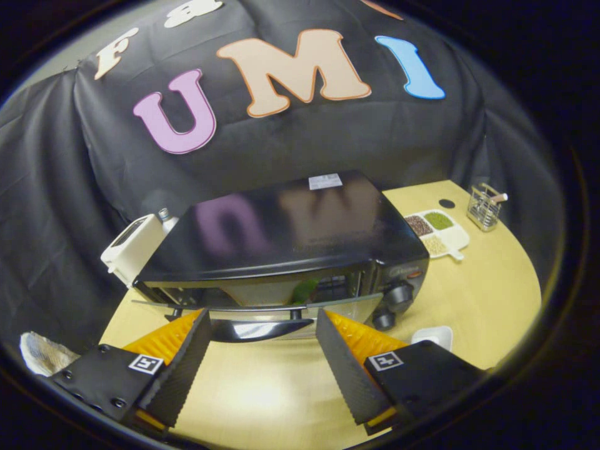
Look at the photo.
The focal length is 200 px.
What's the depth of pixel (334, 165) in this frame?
About 60 centimeters.
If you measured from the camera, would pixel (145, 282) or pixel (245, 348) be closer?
Pixel (145, 282).
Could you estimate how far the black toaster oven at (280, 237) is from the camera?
About 21 centimeters.
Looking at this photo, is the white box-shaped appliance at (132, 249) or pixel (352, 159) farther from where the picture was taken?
Pixel (352, 159).
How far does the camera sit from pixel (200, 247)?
About 23 centimeters.
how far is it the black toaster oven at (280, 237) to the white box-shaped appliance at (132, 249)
About 43 centimeters.
